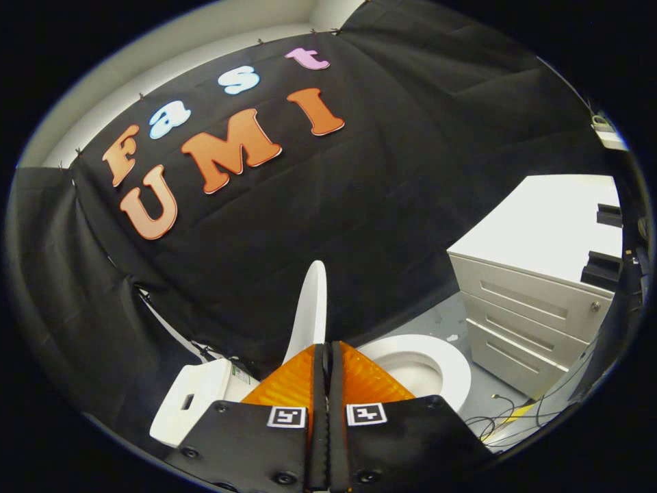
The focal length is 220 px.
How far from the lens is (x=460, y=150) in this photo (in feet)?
3.079

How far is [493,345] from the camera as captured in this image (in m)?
0.512

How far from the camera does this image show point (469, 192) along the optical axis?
1.053 metres

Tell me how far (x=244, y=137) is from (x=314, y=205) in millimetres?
504

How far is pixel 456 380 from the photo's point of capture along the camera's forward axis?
1.103ft

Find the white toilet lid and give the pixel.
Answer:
(309, 305)

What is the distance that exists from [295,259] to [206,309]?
0.677 meters

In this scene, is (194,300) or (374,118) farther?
(194,300)

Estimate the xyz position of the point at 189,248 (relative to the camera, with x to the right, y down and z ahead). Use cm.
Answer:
(-68.9, 0.3, 96.1)

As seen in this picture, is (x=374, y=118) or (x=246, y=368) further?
(x=246, y=368)

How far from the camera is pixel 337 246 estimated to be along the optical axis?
1.067 meters

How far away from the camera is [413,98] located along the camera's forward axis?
88.5 cm

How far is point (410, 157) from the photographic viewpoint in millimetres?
1000

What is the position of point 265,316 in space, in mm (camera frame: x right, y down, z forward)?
(-343, 438, 1138)

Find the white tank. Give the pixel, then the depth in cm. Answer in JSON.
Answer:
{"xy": [194, 400], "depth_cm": 32.8}

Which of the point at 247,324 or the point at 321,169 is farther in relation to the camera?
the point at 247,324

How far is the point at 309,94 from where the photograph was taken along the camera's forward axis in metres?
0.882

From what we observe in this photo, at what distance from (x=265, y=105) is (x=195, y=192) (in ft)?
1.945

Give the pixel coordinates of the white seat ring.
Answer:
(454,370)

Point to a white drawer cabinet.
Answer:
(533,318)

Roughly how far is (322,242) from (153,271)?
1.011m
